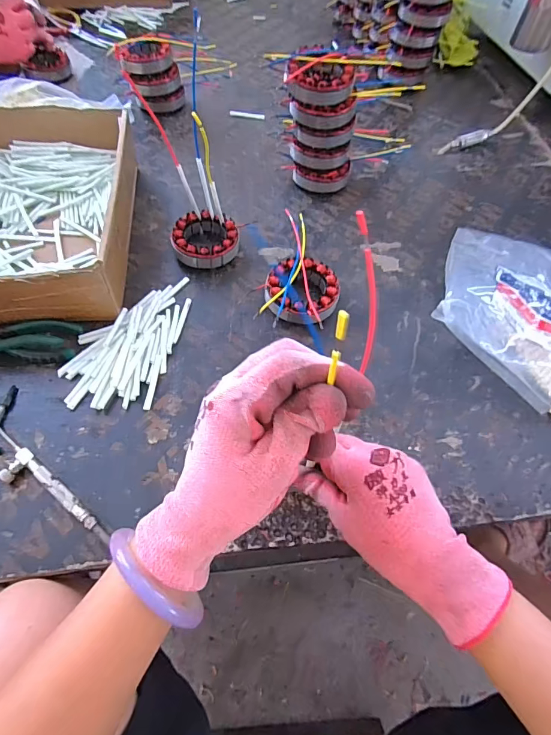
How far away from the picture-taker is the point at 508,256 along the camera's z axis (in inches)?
21.77

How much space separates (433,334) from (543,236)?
0.847ft

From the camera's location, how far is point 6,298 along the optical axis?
40.9 centimetres

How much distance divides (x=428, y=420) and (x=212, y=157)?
1.703 ft

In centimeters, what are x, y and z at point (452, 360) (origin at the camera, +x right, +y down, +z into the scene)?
(20.0, -0.9, 47.6)

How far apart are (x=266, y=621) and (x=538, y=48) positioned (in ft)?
3.69

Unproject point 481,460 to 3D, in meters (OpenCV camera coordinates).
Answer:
(0.201, 0.090, 0.417)

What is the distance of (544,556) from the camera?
0.90 m

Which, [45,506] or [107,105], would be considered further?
[107,105]

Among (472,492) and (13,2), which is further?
(13,2)

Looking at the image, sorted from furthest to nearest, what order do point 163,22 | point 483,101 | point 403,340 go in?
point 163,22, point 483,101, point 403,340

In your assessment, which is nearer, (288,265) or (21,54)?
(288,265)

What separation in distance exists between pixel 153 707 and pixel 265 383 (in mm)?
341

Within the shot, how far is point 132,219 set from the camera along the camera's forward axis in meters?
0.55

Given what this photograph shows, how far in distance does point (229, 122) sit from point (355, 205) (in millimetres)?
289

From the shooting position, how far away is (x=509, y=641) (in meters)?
0.24

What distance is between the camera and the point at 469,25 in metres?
0.83

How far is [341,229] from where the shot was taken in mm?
579

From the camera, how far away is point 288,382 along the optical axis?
0.657ft

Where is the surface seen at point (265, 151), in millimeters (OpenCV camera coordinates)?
(-17, -362, 666)

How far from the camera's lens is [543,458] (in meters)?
0.42

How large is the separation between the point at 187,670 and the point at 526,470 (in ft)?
2.35

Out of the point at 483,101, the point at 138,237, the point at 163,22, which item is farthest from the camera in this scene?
the point at 163,22
